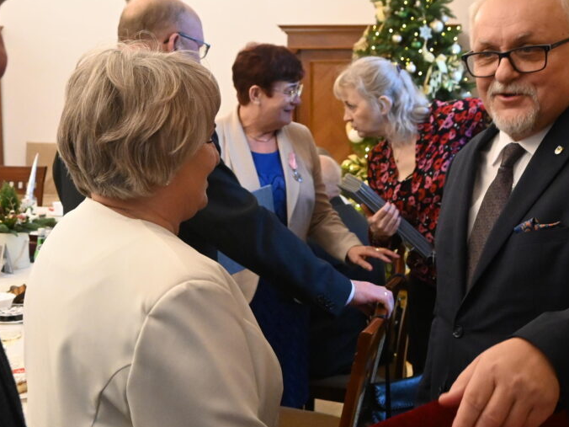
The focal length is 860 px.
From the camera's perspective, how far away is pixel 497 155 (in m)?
2.17

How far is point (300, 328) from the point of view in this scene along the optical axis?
3.17 meters

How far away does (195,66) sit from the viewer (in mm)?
1685

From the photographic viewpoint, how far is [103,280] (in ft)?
4.77

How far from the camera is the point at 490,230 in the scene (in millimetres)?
1993

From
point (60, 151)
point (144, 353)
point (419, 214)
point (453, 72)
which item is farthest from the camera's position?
point (453, 72)

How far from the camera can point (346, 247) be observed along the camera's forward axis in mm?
3642

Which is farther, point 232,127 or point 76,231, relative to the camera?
point 232,127

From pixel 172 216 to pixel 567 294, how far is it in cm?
85

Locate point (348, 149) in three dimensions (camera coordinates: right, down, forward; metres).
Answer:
(0.58, -0.58, 7.89)

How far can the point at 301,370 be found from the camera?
10.5 feet

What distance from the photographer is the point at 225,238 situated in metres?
2.69

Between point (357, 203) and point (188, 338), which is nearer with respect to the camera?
point (188, 338)

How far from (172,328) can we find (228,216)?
1.27 metres

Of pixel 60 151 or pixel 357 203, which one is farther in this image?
pixel 357 203

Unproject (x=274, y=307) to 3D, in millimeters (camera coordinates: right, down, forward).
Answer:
(-36, 346, 3123)

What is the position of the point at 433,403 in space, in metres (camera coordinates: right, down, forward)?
(0.25, 0.33, 1.45)

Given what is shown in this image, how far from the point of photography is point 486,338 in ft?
6.29

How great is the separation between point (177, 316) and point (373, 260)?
230 centimetres

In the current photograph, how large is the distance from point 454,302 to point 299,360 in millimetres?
1236

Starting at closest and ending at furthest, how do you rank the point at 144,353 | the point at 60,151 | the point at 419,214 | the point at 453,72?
1. the point at 144,353
2. the point at 60,151
3. the point at 419,214
4. the point at 453,72

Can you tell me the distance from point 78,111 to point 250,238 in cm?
114

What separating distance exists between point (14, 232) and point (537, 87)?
2373mm
